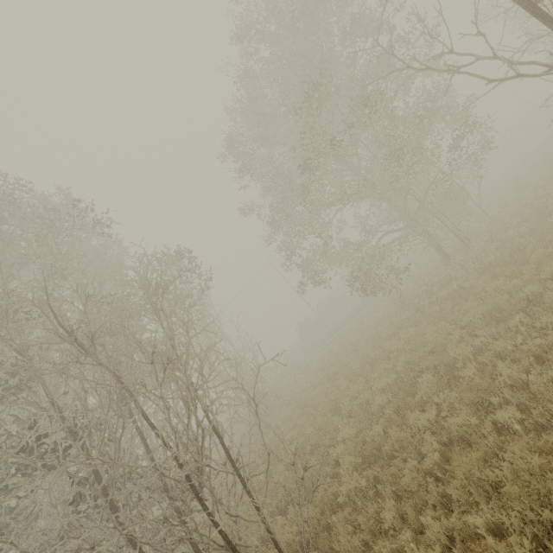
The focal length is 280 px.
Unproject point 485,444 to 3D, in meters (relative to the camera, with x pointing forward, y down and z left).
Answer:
(4.63, 2.82, -3.50)

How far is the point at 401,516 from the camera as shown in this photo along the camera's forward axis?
4883 mm

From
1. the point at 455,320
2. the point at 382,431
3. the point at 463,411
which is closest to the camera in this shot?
the point at 463,411

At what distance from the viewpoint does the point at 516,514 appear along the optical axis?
3.21m

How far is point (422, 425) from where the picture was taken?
19.5 ft

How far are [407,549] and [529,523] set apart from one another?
2.03 metres

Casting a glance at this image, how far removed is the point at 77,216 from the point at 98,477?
8065 millimetres

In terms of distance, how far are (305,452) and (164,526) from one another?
533 centimetres

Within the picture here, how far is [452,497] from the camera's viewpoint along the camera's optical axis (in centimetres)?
446

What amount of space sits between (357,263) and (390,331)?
14.5ft

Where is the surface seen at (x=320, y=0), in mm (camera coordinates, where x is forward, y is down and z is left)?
(12234, -12215, -1969)

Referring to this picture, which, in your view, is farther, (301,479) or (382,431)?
(382,431)

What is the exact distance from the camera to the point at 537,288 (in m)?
6.90

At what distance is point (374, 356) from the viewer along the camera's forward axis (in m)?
11.2

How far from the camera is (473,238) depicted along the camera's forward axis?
50.1ft

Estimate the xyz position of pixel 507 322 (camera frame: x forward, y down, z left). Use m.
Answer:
(7.41, 1.24, -6.19)

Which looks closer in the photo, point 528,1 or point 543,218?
point 528,1

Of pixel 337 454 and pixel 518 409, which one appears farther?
pixel 337 454

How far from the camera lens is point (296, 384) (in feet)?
60.8

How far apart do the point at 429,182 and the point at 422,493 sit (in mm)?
14822

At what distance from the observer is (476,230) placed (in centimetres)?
1570

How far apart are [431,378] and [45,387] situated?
8.74 m

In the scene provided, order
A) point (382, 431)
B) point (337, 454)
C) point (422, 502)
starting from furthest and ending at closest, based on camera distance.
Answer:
point (337, 454) > point (382, 431) > point (422, 502)
